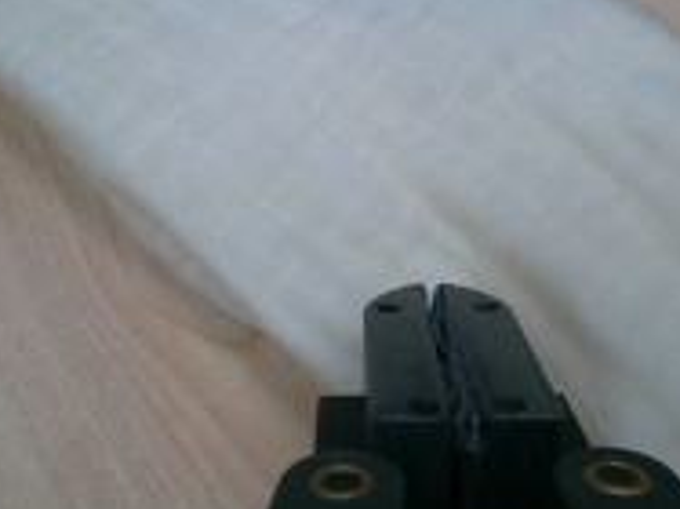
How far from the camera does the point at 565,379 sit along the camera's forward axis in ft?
0.31

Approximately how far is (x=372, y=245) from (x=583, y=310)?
28 millimetres

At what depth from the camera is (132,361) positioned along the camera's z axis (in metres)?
0.12

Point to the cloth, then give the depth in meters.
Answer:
[540, 132], 0.110 meters

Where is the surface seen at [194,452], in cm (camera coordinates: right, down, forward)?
(-2.1, 2.9, 11.4)

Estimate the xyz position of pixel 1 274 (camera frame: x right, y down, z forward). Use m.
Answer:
(-0.055, 0.003, 0.131)

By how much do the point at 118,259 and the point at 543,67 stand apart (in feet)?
0.24

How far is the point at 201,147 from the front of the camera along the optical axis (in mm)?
118

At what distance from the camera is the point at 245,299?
0.387ft

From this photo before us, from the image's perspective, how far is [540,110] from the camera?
0.11 metres

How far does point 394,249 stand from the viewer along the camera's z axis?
10.5cm

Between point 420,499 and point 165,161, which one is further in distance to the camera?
point 165,161

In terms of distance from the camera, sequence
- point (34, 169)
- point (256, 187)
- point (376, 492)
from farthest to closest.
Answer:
point (34, 169), point (256, 187), point (376, 492)

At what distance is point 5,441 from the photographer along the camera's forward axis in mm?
118

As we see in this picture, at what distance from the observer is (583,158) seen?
0.10 metres

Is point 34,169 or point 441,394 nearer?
point 441,394

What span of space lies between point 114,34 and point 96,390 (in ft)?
0.20

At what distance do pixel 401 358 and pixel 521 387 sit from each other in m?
0.01
